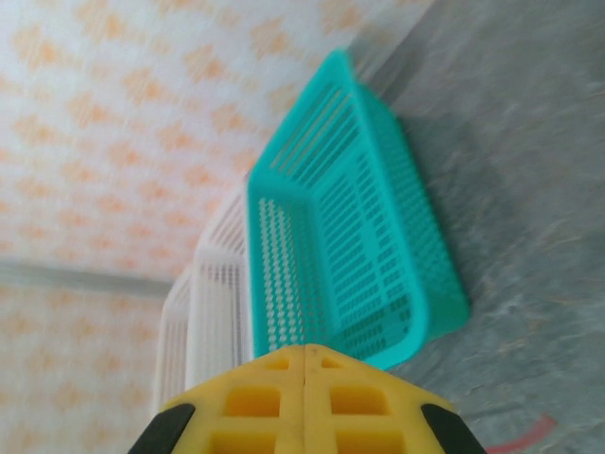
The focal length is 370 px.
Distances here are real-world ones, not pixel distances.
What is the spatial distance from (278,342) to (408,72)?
37.3 centimetres

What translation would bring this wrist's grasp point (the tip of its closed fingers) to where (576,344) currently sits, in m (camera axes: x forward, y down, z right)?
(0.159, 0.048, 0.186)

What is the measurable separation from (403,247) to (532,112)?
0.174 m

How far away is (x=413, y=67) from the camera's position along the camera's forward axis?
18.06 inches

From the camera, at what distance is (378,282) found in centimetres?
42.9

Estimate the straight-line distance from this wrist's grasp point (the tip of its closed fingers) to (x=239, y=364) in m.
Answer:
0.628

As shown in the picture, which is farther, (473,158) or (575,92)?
(473,158)

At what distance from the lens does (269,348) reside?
437mm

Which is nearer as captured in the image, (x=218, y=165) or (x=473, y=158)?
(x=473, y=158)

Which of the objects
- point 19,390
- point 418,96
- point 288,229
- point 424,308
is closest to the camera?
point 424,308

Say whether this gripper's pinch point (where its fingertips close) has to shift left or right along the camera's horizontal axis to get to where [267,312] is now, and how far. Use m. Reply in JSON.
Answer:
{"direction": "left", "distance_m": 0.050}

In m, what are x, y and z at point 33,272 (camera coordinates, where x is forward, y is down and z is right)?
(0.823, 0.110, -0.614)

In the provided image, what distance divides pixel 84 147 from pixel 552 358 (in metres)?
0.651

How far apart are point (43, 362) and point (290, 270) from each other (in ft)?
2.063

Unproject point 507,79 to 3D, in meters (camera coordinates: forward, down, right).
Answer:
(0.342, -0.134, 0.187)

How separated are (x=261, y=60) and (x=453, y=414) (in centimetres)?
50.8

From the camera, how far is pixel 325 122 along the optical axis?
497mm

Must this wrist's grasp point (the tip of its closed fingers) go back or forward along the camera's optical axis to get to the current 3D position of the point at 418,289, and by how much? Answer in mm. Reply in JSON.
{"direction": "forward", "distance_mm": 152}

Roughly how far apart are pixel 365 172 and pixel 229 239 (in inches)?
14.18

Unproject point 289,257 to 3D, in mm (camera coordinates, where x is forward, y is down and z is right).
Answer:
(520, 47, -23)

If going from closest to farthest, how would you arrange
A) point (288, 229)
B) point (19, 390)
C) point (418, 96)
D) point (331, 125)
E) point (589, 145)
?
1. point (589, 145)
2. point (418, 96)
3. point (331, 125)
4. point (288, 229)
5. point (19, 390)

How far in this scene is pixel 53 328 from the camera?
807 mm

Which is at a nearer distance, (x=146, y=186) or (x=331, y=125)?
(x=331, y=125)

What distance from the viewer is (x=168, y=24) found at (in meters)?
0.442

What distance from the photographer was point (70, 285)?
33.73 inches

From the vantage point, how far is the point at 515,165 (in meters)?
0.317

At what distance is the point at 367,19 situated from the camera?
0.465 m
